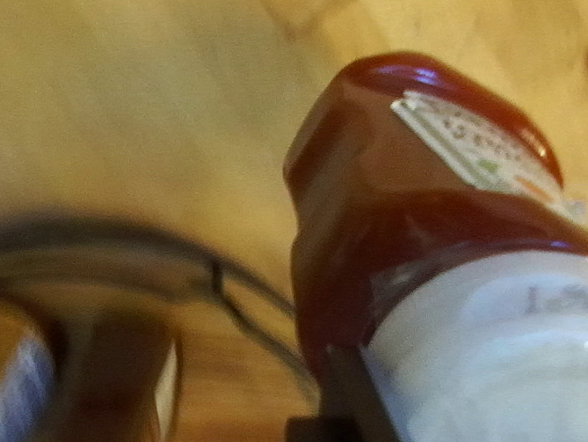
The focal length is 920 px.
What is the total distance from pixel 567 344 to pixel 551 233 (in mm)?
27

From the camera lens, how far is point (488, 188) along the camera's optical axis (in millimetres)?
174

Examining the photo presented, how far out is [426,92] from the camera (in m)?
0.22

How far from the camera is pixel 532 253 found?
15.3 cm

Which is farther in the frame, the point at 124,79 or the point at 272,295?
the point at 272,295

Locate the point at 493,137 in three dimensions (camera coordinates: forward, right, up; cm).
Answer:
(20.4, 4.0, 1.7)

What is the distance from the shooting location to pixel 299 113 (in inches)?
13.84

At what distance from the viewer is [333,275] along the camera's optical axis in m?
0.17

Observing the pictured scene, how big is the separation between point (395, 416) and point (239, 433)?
10.40 inches

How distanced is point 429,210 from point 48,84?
0.22 meters

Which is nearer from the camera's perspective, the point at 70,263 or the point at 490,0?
the point at 490,0

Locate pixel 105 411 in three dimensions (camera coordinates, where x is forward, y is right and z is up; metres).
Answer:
(0.312, -0.066, -0.066)

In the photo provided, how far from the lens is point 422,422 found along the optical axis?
14.2 cm

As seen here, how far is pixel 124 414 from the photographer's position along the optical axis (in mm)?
314

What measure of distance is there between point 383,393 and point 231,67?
0.735ft

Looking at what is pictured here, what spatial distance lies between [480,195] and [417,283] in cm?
2.6

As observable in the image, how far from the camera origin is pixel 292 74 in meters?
0.34

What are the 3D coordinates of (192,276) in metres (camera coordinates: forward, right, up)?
(0.363, -0.040, -0.022)

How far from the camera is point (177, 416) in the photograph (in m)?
0.38

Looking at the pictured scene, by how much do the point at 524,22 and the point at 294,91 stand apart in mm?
80
